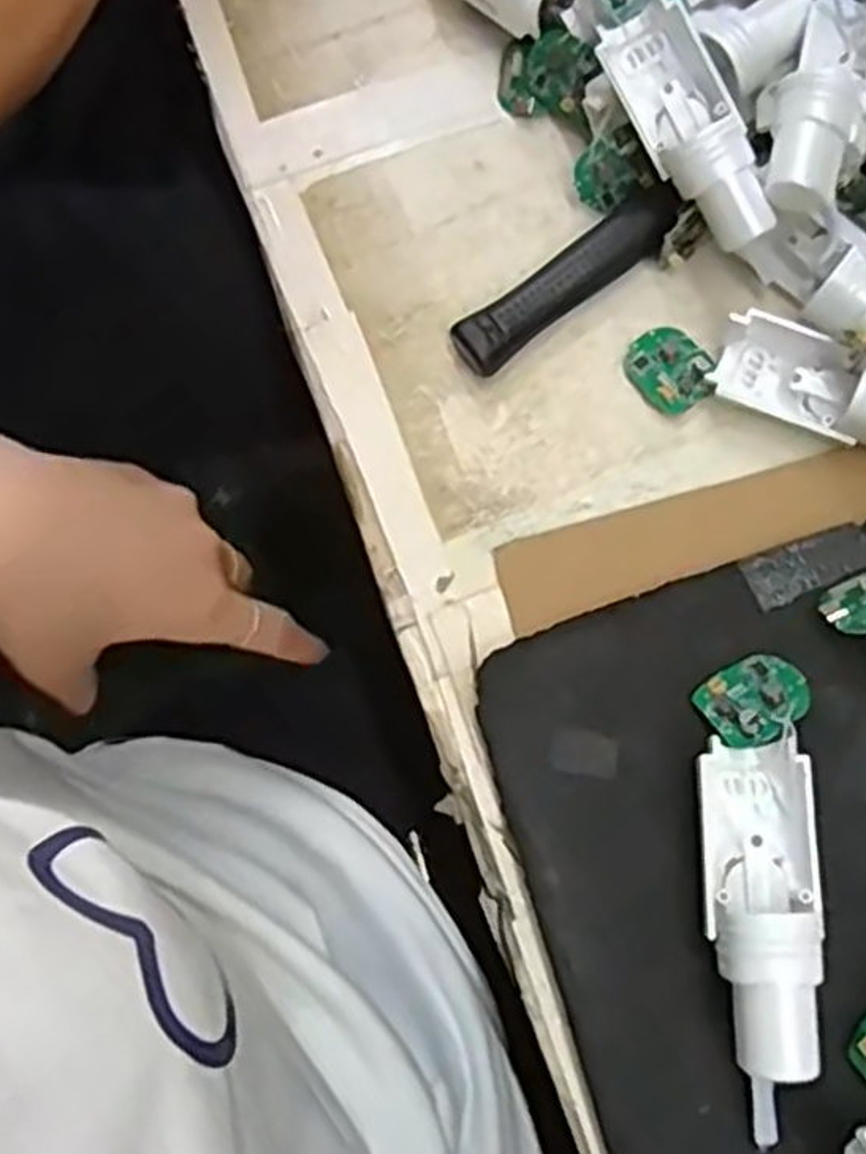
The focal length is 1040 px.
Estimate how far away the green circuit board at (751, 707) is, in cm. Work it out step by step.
Opposite edges: (691, 701), (811, 701)
Physical size: about 3.9 cm
Size in the image = 811 - 691 = 120 px
Distance from the camera = focal length * physical size / size in the image = 1040 * 3.9 / 120 = 33.8 cm
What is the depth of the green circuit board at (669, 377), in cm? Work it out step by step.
Opposite edges: (640, 334), (698, 404)
Physical size: about 3.5 cm
Size in the image = sqrt((698 - 640)^2 + (404 - 334)^2) = 91 px
Distance from the camera = focal length * physical size / size in the image = 1040 * 3.5 / 91 = 40.0 cm
